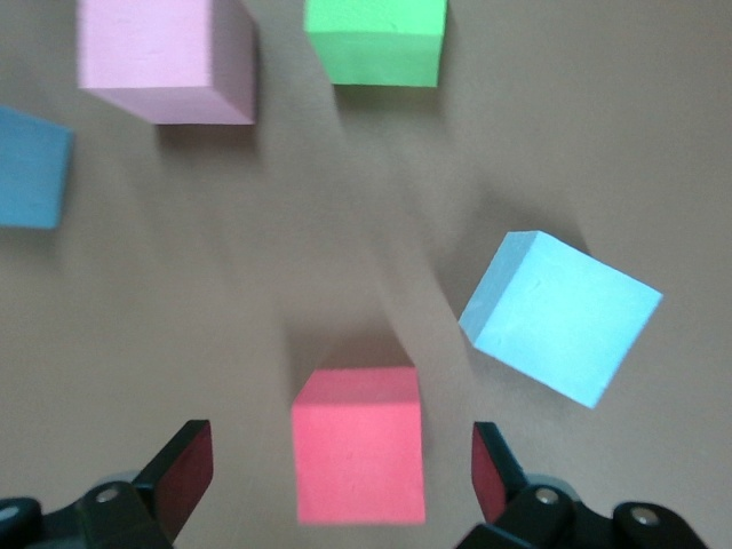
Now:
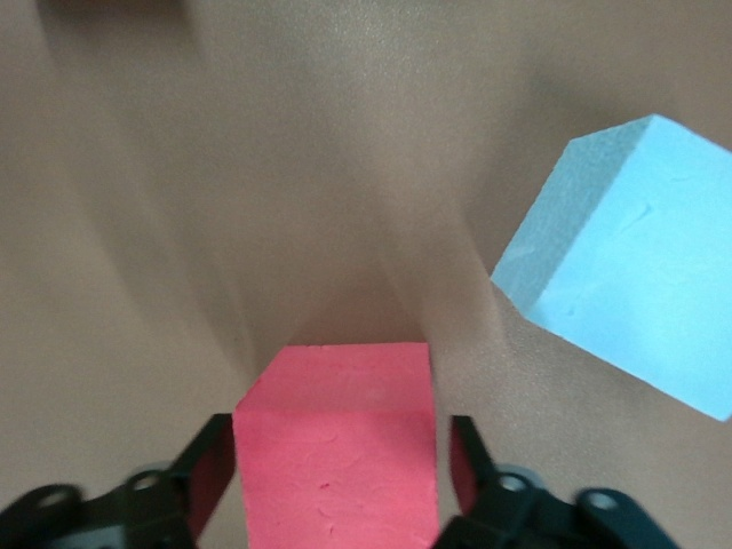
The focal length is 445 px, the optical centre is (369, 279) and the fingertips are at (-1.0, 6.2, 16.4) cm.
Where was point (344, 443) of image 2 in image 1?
[362, 427]
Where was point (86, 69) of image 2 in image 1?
[186, 180]
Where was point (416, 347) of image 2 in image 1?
[408, 368]
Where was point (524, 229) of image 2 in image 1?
[478, 290]
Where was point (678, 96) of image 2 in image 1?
[573, 207]
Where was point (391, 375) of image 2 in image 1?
[392, 385]
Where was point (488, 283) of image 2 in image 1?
[457, 325]
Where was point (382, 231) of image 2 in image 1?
[385, 290]
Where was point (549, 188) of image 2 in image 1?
[493, 264]
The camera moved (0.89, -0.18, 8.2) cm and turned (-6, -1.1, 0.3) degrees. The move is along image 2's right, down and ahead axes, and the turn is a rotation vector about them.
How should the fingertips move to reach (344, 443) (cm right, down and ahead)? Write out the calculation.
Same point in image 1: (362, 427)
Lens distortion: small
Without the rotation = (362, 427) rotated by (6, 1.1, -0.3) degrees = (371, 377)
Parallax in y = 377 - 443 = -66 px
Pixels from centre = 377 - 279 = 98 px
Depth = (focal length * move down - pixels from centre * move ahead) / parallax = (445 * (-0.18) - 98 * 8.2) / (-66) = (-80.1 - 803.6) / (-66) = -883.7 / (-66) = 13.4 cm
Right of the camera = (x - centre x) * depth / focal length = (344 - 369) * 13.4 / 445 = -0.8 cm
Down from the camera = (y - centre y) * depth / focal length = (443 - 279) * 13.4 / 445 = 4.9 cm
From the fingertips = (right, down, depth) - fingertips = (-0.8, 4.9, 13.4) - (-1.0, 6.2, 16.4) = (0.2, -1.3, -3.0) cm
If I closed now, would that point be between the fingertips? maybe
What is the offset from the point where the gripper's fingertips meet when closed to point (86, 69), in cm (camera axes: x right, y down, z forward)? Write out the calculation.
Same point in image 1: (186, 180)
Lens distortion: small
Without the rotation = (186, 180) rotated by (6, 1.1, -0.3) degrees = (190, 132)
Parallax in x = 190 - 86 = 104 px
Pixels from centre = 190 - 369 = -179 px
Depth = (focal length * move right - pixels from centre * move ahead) / parallax = (445 * 0.89 - (-179) * 8.2) / 104 = (396.05 - (-1467.8)) / 104 = 1863.85 / 104 = 17.9 cm
Right of the camera ~ -11.5 cm
Down from the camera ~ -8.6 cm
From the fingertips = (right, down, depth) - fingertips = (-11.5, -8.6, 17.9) - (-1.0, 6.2, 16.4) = (-10.5, -14.8, 1.5) cm
If I closed now, would that point be between the fingertips? no
